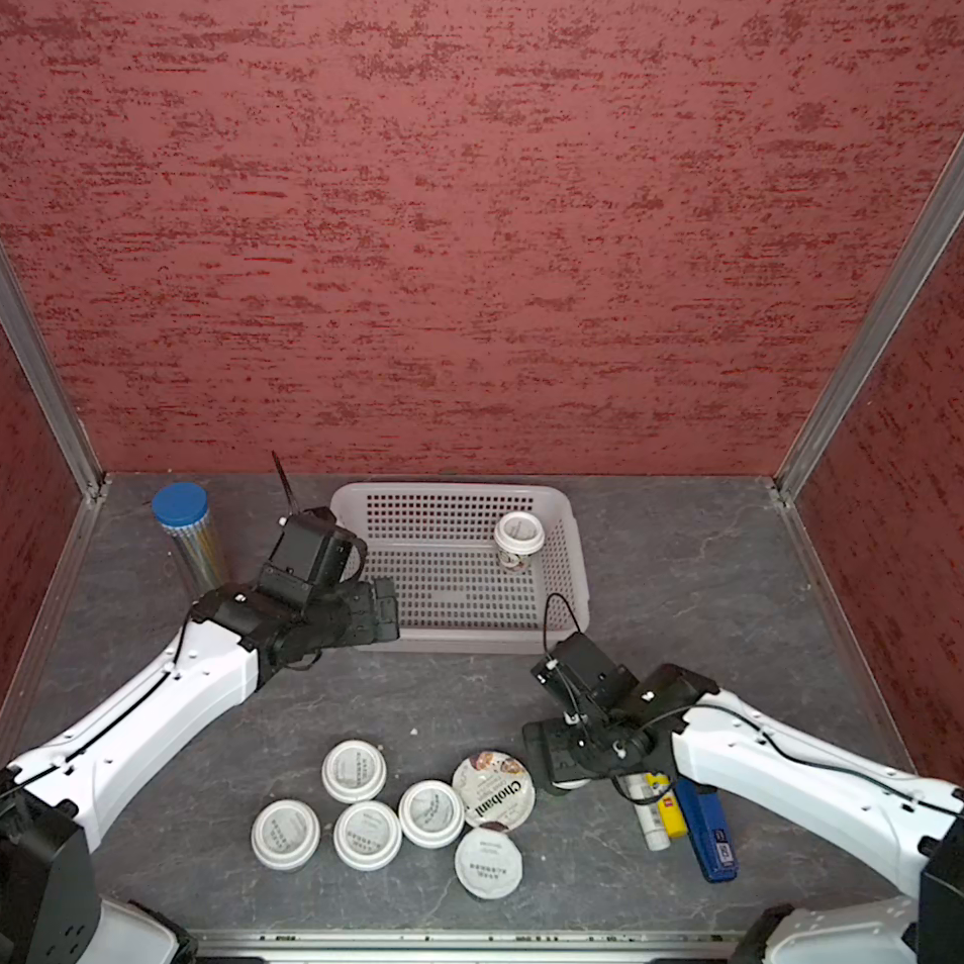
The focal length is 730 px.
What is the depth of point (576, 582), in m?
0.980
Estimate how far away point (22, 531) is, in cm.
107.0
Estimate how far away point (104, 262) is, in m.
0.973
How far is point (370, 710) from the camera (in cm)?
96.6
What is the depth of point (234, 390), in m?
1.131
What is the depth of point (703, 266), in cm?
97.4
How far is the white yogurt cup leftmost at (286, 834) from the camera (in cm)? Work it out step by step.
Edge pixels: (253, 818), (318, 851)
Real size ≈ 8.1 cm
Apparent size = sqrt((318 - 253)^2 + (851 - 818)^2) = 73 px
Depth = focal length * real size / apparent size = 730 * 8.1 / 73 = 81.0 cm
